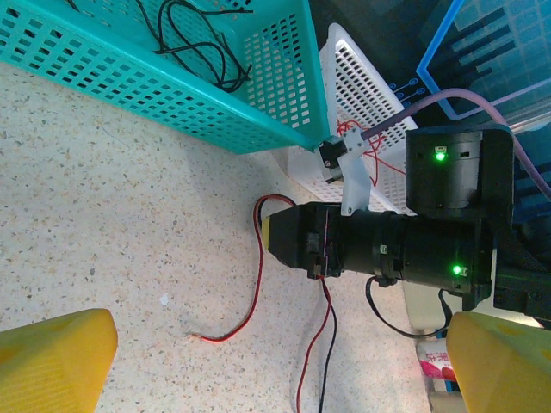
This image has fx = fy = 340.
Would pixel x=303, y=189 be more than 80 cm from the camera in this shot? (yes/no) No.
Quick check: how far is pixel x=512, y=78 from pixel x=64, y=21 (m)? 0.789 m.
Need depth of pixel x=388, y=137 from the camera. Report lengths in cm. 67.2 cm.
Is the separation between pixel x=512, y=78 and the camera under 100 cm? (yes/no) Yes.
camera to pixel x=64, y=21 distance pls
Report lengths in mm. 175 mm.
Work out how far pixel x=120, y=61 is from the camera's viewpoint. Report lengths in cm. 22.4 cm.
